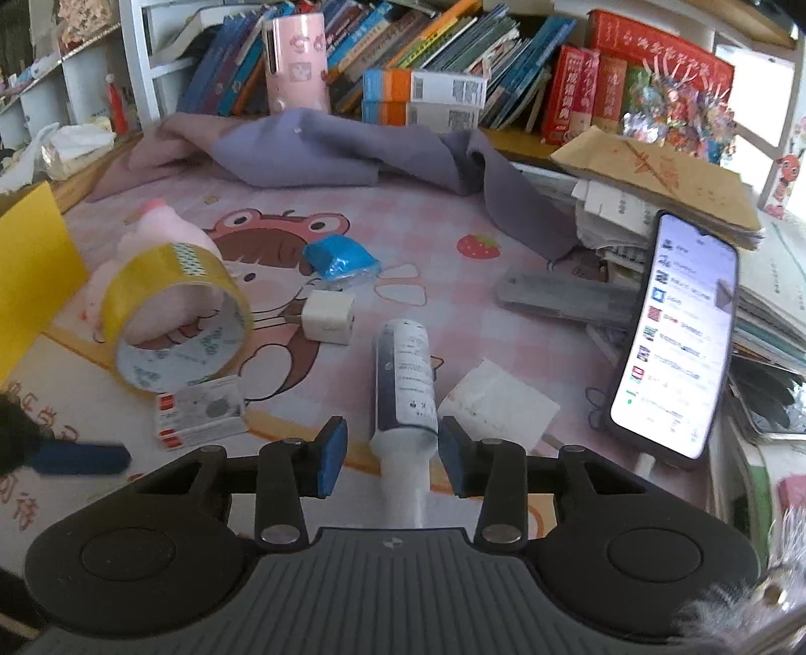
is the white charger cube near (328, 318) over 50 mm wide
No
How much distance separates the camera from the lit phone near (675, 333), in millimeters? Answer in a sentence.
The lit phone near (675, 333) is at a depth of 178 mm.
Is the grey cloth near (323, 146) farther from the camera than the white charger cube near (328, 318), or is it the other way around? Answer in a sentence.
Between the grey cloth near (323, 146) and the white charger cube near (328, 318), the greater distance from the camera belongs to the grey cloth.
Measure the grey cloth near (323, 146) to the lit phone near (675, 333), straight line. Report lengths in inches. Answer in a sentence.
The straight-line distance between the grey cloth near (323, 146) and the lit phone near (675, 333) is 14.8 in.
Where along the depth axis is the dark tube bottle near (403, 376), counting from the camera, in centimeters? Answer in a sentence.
Looking through the camera, the dark tube bottle near (403, 376) is about 18.3 cm away.
